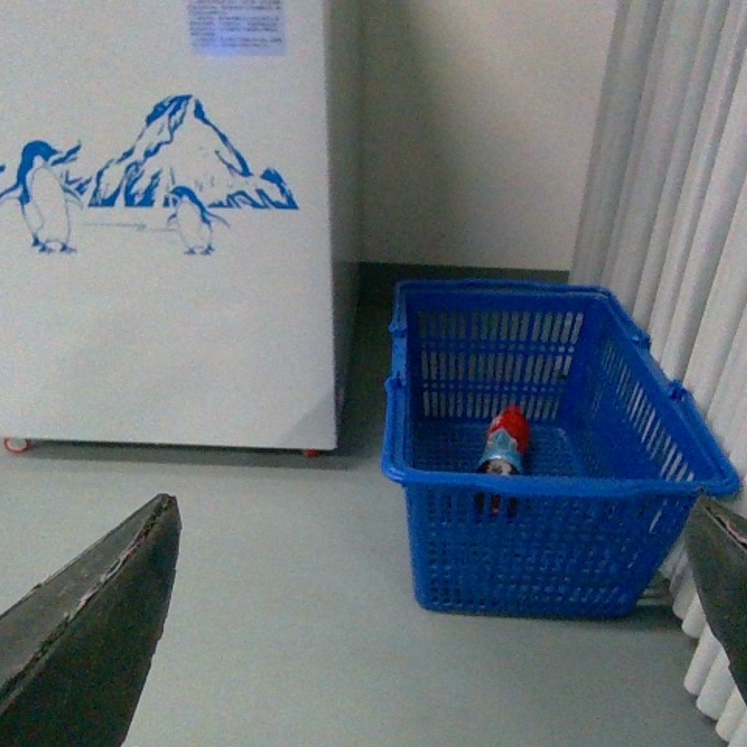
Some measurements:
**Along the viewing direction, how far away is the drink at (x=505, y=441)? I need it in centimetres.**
91.7 cm.

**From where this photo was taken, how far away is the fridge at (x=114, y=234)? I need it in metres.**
0.739 m.

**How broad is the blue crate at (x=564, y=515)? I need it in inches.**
13.3 in.

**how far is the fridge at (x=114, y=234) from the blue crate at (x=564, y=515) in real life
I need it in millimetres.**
606 mm.

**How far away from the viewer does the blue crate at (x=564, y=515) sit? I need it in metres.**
0.637 m.

